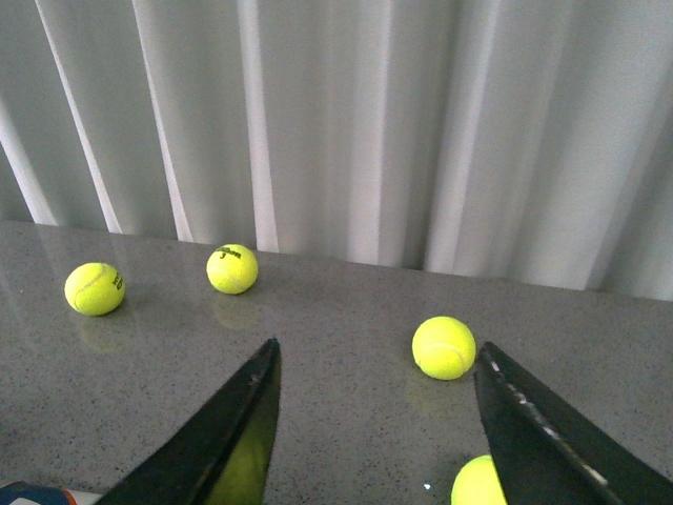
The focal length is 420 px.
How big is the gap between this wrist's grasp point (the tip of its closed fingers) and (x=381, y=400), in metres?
0.363

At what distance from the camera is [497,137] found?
539 mm

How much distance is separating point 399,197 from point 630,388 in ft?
1.194

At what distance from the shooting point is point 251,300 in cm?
58.5

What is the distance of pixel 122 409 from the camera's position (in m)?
0.420

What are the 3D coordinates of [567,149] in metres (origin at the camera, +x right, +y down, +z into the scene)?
(0.301, -0.141, 0.543)

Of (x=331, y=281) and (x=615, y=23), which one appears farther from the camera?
(x=331, y=281)

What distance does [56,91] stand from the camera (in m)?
0.630

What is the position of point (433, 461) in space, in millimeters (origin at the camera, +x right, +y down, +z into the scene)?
(88, 185, 379)

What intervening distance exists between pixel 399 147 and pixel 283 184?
18.1 cm

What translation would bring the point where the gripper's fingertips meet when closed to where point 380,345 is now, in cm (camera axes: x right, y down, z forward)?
(4.4, 8.4, 40.9)

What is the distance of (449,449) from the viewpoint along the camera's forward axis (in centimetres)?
38.9

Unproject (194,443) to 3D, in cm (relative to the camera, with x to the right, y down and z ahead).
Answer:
(-2.3, 2.9, 6.6)

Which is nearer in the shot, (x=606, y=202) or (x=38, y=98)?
(x=606, y=202)

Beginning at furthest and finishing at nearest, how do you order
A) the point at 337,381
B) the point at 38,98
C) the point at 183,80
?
the point at 38,98, the point at 183,80, the point at 337,381

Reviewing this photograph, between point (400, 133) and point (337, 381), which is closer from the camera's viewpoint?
point (337, 381)

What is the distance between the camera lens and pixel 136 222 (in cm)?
74.5

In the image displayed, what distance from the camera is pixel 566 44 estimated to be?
0.484 m

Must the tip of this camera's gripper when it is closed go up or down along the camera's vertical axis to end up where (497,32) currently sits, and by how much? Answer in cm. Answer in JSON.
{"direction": "up", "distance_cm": 27.8}

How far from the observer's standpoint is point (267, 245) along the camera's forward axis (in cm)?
70.4

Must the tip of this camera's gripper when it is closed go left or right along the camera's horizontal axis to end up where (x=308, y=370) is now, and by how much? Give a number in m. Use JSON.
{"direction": "left", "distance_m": 0.040}

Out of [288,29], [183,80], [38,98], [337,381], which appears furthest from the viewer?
[38,98]

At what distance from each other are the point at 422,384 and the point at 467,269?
0.253 metres

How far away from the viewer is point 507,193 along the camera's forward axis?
58.7 cm

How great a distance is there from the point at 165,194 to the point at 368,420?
0.511 m

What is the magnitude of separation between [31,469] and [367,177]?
494mm

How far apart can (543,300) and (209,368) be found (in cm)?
46.3
